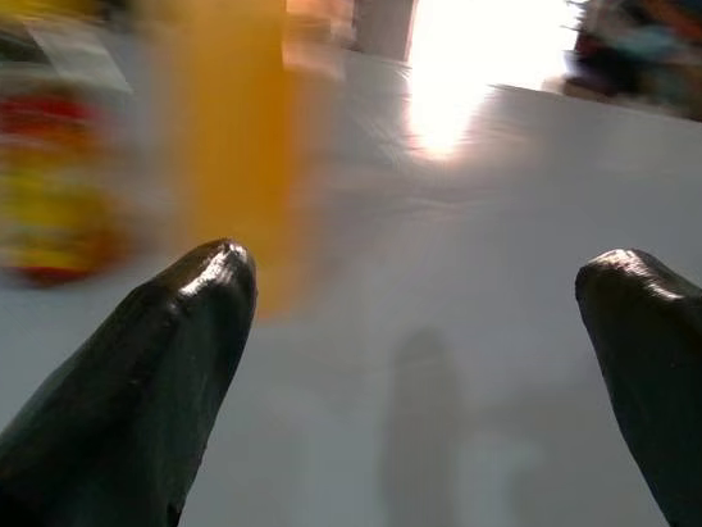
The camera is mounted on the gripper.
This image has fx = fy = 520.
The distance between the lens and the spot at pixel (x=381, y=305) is 25.5 cm.
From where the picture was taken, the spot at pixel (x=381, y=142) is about 45.8 cm away.
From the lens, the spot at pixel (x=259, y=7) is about 17.0 cm away.
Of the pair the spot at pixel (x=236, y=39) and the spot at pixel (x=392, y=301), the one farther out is the spot at pixel (x=392, y=301).
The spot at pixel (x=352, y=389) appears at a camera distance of 20.7 cm.
